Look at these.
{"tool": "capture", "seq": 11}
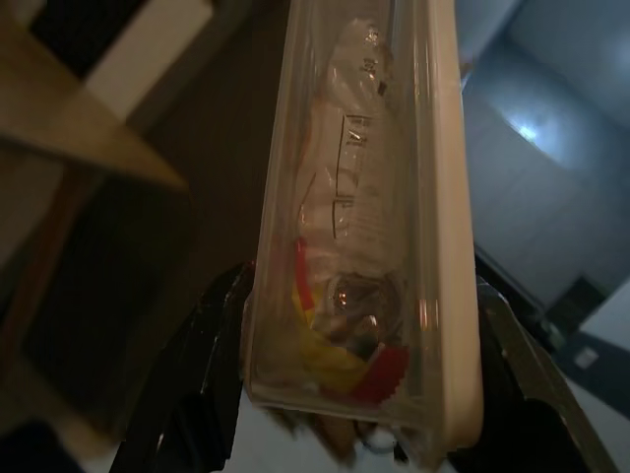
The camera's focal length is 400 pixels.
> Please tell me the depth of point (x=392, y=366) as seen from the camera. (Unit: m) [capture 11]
approx. 0.076 m
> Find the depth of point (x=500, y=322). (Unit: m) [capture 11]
approx. 0.071 m
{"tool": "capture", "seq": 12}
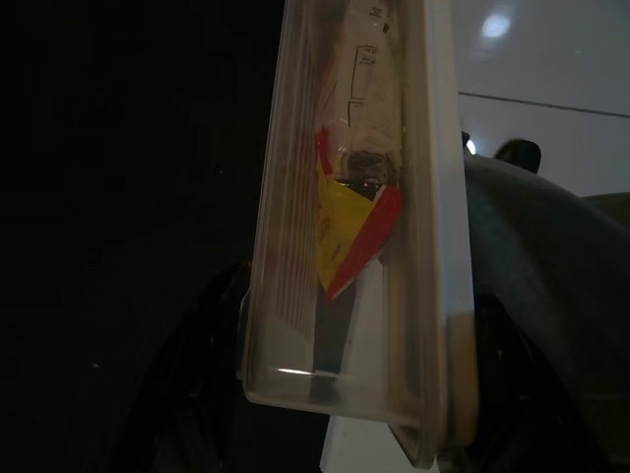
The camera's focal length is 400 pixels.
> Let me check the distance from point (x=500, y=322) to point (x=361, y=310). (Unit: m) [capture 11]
approx. 0.030 m
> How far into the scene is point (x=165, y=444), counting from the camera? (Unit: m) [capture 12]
approx. 0.065 m
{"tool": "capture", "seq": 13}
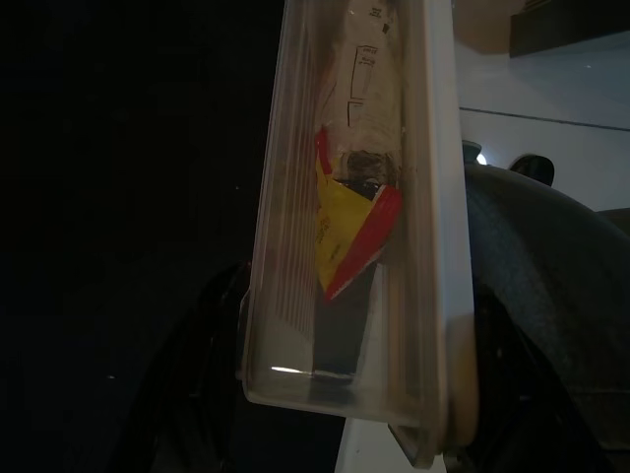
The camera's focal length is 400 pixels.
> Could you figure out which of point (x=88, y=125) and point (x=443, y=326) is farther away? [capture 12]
point (x=88, y=125)
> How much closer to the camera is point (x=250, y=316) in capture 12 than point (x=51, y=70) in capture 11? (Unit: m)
0.730 m
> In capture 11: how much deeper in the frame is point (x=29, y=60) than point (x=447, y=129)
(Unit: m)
approx. 0.698 m
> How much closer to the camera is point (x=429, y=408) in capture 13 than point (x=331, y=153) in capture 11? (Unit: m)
0.030 m
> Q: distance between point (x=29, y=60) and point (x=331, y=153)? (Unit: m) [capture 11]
approx. 0.946 m
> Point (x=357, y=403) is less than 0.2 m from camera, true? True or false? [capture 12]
true
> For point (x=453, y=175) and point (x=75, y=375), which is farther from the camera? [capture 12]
point (x=75, y=375)
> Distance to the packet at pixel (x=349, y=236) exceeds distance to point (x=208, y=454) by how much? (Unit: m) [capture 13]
approx. 0.040 m
